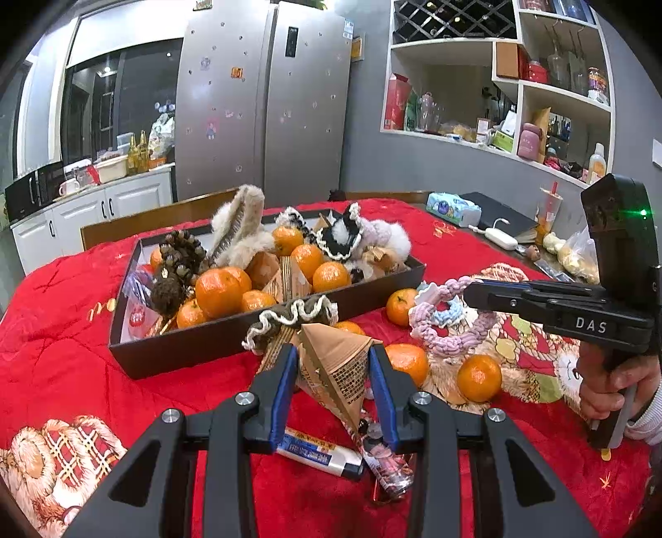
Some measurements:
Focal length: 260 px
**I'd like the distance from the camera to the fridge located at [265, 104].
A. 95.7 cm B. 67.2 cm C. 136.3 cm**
A

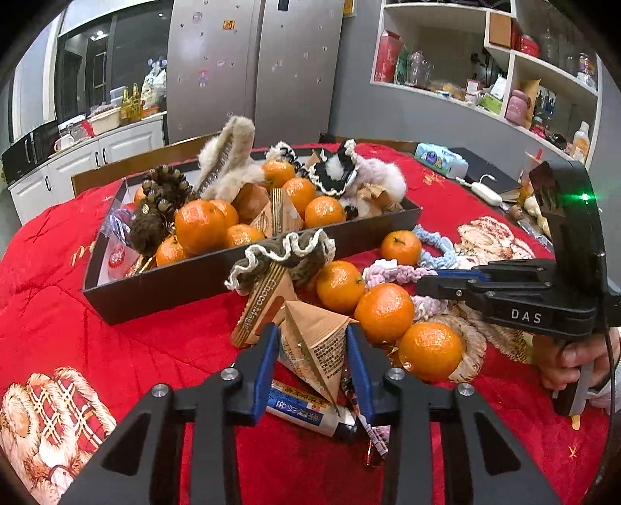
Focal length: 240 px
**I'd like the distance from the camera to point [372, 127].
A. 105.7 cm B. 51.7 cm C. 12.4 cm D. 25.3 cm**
A

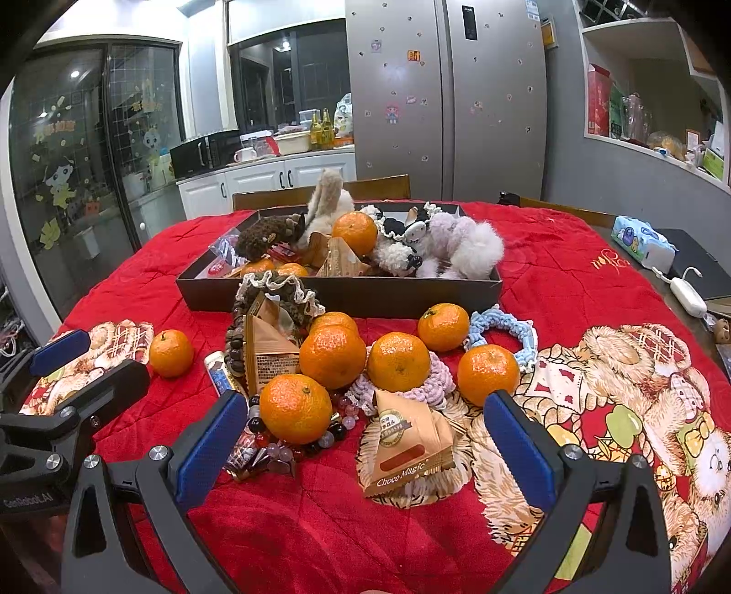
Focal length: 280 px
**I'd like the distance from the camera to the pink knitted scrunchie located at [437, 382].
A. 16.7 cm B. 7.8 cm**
A

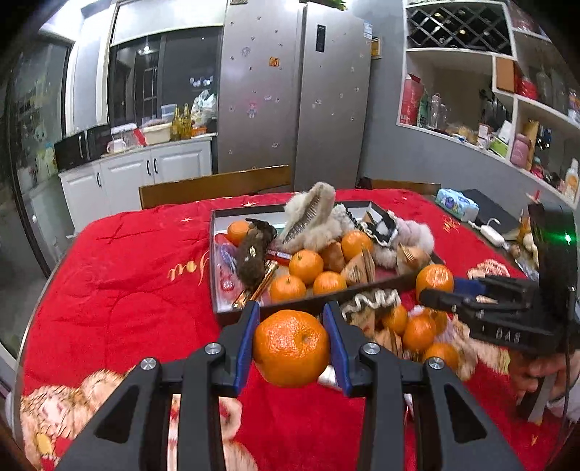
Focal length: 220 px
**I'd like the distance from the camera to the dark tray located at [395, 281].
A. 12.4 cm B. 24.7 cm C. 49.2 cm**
B

